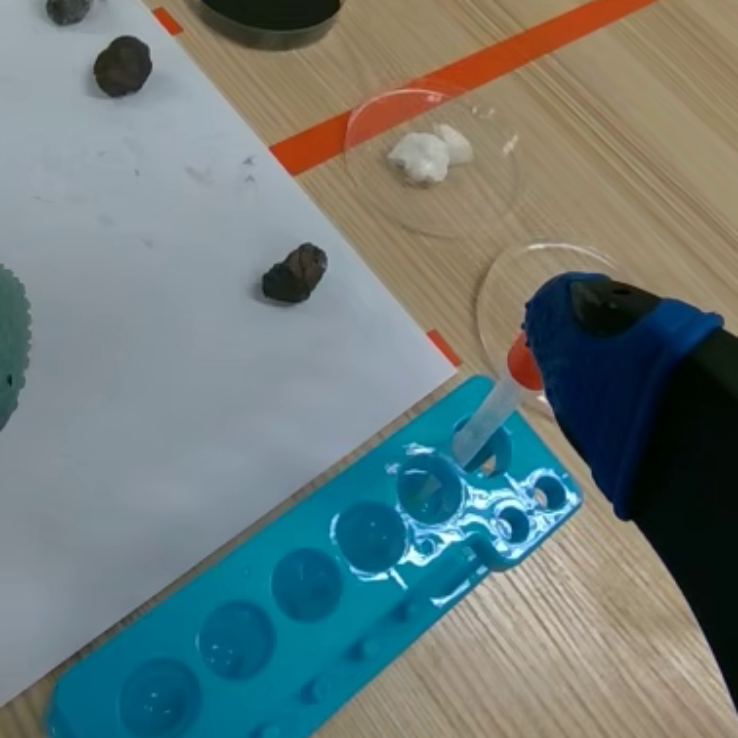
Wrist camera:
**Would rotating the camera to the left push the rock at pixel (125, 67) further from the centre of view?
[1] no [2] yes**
[1]

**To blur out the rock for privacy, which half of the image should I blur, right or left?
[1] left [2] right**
[1]

